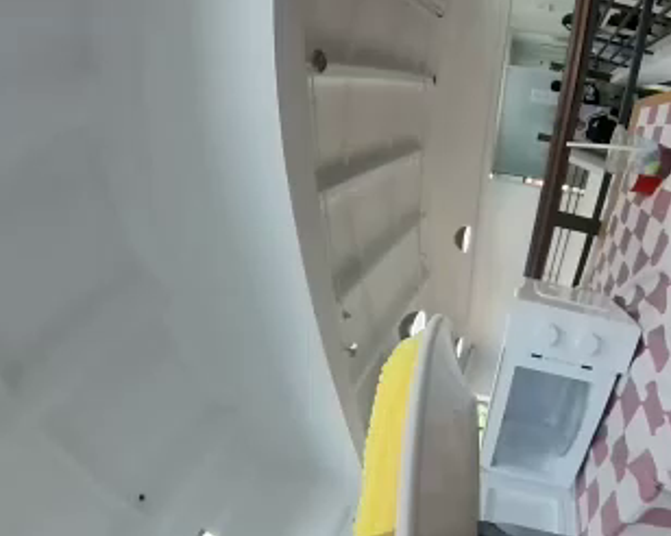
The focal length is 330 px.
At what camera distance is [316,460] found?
309.4cm

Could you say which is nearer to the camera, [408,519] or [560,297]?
[408,519]

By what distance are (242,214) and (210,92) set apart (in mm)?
629

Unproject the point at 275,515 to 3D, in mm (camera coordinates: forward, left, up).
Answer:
(3042, 835, -2498)

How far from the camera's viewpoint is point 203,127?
1.805m

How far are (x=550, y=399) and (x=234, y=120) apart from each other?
1795mm

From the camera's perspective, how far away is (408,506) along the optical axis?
67 millimetres

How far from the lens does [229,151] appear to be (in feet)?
5.852

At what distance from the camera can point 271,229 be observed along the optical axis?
1.880m

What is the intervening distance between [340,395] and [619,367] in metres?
2.160

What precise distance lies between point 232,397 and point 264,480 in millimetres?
1109

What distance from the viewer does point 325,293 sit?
6.779 feet

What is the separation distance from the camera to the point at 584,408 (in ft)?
1.613

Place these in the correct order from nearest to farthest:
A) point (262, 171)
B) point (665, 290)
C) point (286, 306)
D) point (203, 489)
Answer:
point (665, 290), point (262, 171), point (286, 306), point (203, 489)

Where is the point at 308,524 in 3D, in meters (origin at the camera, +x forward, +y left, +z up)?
(2.929, 0.490, -2.572)

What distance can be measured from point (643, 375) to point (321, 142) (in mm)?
3650

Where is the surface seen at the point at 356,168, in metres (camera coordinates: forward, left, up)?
(4.168, -0.210, 1.195)

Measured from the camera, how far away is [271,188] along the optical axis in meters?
1.750

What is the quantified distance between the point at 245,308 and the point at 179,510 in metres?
2.015

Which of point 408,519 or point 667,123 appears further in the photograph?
point 667,123

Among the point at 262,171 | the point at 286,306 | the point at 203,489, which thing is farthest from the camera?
the point at 203,489

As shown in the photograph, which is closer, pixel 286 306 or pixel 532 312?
pixel 532 312

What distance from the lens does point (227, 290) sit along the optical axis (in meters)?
2.327
